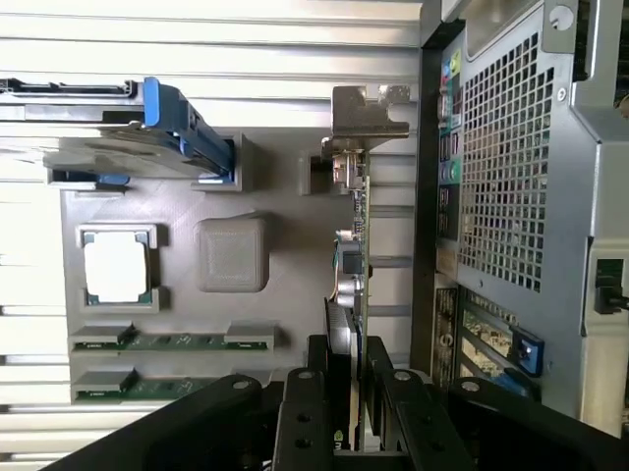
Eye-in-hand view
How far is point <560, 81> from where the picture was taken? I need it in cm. Roughly 14.8 cm.
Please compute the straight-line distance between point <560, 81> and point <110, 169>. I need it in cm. Roughly 24.6 cm.
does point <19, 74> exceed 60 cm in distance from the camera No.
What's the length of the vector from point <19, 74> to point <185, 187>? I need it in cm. Roughly 15.0 cm.
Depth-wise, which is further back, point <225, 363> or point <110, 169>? Point <225, 363>.
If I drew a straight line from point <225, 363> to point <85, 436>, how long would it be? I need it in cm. Roughly 13.5 cm.
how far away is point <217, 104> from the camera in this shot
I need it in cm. Roughly 29.2 cm.
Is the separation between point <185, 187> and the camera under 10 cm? No.
